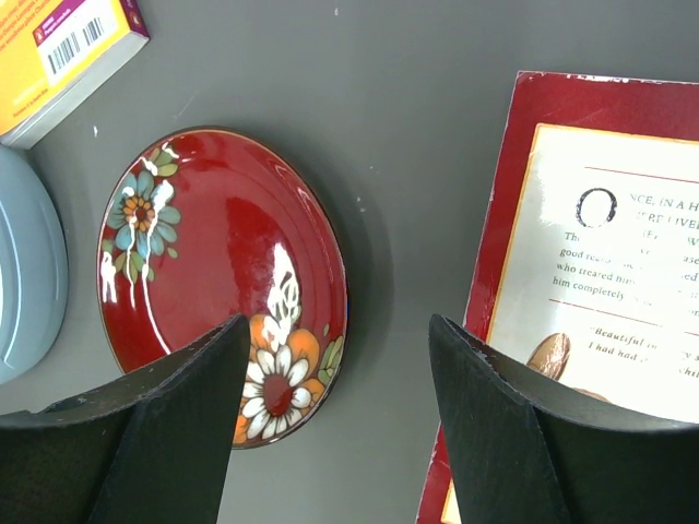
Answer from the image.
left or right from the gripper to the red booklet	right
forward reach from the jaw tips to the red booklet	0.3 in
